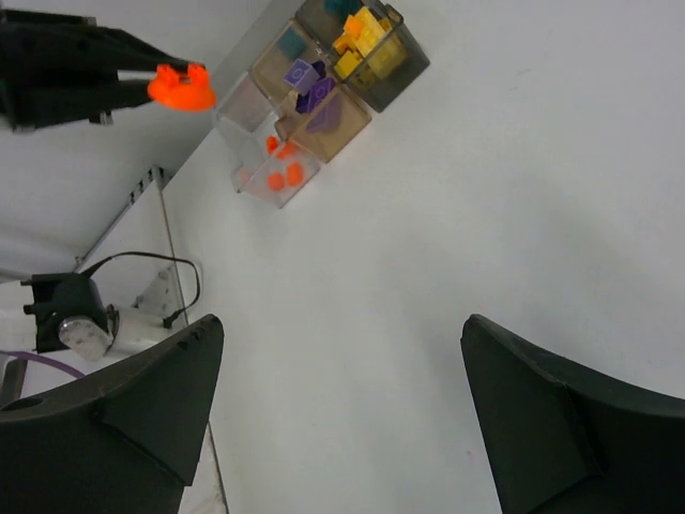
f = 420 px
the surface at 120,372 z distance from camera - 93 millimeters
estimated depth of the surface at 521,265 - 318 millimeters
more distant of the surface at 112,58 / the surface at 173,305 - the surface at 173,305
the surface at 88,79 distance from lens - 288 millimeters
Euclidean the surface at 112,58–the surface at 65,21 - 46 millimeters
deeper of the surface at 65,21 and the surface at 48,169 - the surface at 48,169
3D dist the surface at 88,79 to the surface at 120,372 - 278 millimeters
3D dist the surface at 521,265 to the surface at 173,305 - 459 millimeters
